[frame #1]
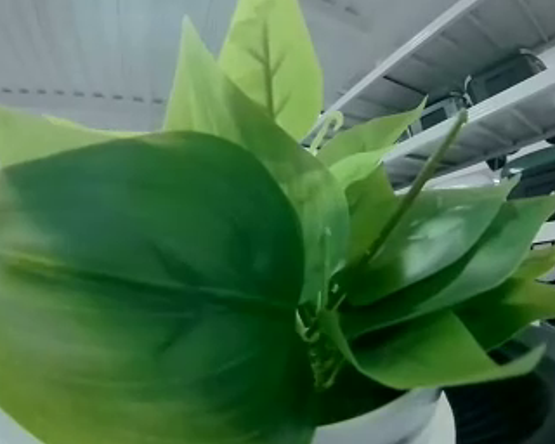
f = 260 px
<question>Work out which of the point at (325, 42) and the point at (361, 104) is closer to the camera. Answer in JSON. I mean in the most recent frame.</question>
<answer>{"result": "point at (361, 104)"}</answer>
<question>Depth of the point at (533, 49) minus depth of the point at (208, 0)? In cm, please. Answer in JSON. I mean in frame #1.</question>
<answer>{"result_cm": -85}</answer>
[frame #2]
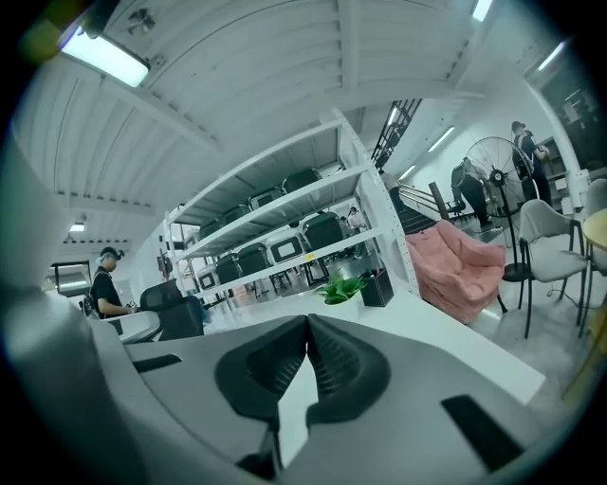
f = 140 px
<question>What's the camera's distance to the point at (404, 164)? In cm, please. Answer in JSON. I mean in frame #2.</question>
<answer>{"result_cm": 452}</answer>
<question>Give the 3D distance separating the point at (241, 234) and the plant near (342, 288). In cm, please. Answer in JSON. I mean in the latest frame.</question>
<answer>{"result_cm": 126}</answer>
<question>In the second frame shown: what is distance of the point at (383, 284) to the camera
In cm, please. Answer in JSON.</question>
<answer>{"result_cm": 48}</answer>
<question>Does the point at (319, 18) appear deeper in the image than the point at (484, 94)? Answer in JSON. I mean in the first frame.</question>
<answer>{"result": true}</answer>
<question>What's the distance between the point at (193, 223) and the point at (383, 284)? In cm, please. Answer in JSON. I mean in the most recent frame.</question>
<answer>{"result_cm": 209}</answer>
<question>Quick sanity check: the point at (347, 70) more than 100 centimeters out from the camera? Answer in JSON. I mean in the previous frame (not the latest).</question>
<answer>{"result": true}</answer>
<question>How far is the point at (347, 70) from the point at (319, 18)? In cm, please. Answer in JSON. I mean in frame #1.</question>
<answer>{"result_cm": 85}</answer>
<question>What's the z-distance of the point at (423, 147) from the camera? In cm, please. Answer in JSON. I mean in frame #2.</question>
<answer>{"result_cm": 347}</answer>
